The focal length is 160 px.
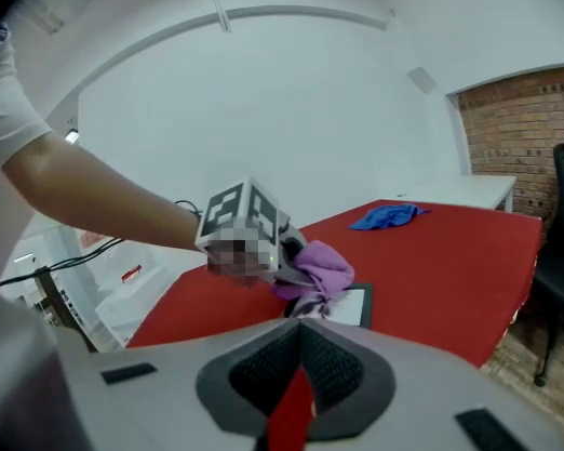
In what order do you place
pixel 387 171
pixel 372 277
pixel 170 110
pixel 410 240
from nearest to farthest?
1. pixel 372 277
2. pixel 410 240
3. pixel 170 110
4. pixel 387 171

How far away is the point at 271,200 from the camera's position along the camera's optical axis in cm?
19.1

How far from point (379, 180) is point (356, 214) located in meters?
0.334

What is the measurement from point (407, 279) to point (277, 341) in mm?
295

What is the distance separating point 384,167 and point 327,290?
95.8 centimetres

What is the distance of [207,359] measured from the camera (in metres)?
0.052

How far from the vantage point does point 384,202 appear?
31.16 inches

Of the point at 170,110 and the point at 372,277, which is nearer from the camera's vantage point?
the point at 372,277

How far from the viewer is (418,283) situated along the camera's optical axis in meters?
0.223

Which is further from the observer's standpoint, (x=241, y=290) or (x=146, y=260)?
(x=146, y=260)

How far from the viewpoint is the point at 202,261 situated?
2.638 feet

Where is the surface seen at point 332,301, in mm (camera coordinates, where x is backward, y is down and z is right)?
(-261, 133, 88)

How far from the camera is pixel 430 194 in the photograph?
26.38 inches

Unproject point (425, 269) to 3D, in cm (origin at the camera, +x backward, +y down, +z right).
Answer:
(-24.6, 8.4, 28.1)

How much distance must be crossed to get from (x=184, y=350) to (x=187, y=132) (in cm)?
92.2

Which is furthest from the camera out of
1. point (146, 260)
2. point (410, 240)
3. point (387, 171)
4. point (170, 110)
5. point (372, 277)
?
point (387, 171)

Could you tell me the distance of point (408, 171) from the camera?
88.8 cm

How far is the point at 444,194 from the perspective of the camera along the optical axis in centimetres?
59.0

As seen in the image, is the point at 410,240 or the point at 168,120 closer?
the point at 410,240

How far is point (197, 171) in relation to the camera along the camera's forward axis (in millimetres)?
735

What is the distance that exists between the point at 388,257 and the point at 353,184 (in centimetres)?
61.8

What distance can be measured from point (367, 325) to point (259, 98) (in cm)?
97.3

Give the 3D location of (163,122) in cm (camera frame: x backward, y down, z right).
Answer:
(-67.1, -52.4, -60.2)
